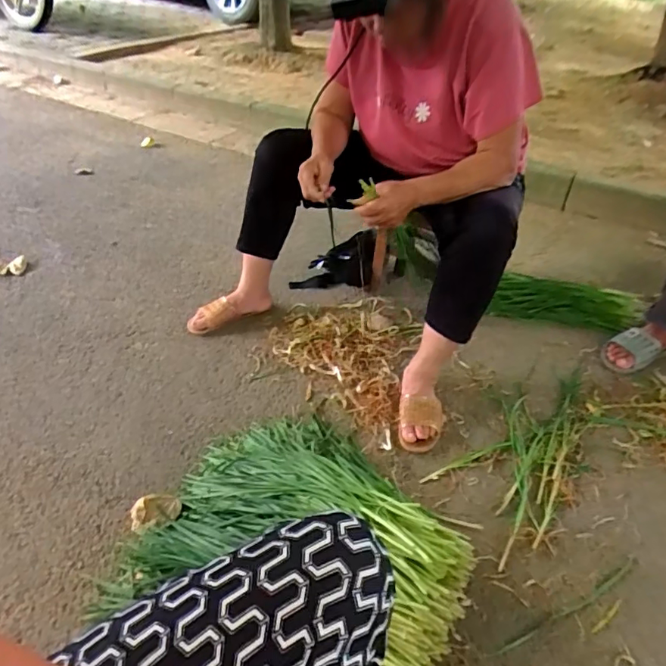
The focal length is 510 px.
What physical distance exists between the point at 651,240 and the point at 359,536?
1944 millimetres

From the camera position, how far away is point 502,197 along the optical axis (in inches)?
37.02

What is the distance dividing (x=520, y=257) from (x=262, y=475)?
120.6cm

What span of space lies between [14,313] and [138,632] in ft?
4.08

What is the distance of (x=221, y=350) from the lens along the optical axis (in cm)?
124.4

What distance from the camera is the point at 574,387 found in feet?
4.01

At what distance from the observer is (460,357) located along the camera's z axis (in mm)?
1298

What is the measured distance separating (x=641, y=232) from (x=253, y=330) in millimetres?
1533

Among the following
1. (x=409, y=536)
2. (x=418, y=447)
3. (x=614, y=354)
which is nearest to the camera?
(x=409, y=536)

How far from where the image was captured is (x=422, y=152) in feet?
3.68

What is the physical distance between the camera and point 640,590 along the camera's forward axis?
856 millimetres

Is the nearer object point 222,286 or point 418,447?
point 418,447

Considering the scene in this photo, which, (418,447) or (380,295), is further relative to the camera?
(380,295)

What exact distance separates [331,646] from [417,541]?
38.8 cm

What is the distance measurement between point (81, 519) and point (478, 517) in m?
0.70

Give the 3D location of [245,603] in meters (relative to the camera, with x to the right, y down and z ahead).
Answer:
(-0.060, 0.187, 0.353)

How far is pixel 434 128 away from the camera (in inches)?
41.61

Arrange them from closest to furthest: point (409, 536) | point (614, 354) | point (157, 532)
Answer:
1. point (409, 536)
2. point (157, 532)
3. point (614, 354)

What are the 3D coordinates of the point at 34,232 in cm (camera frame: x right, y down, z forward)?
(-98.7, -33.1, 169.0)

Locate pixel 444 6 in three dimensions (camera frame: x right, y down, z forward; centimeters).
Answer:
(20.9, -61.1, 95.8)

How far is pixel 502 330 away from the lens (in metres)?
1.39

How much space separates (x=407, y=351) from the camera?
127.9 cm

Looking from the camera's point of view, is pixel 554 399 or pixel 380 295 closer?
pixel 554 399
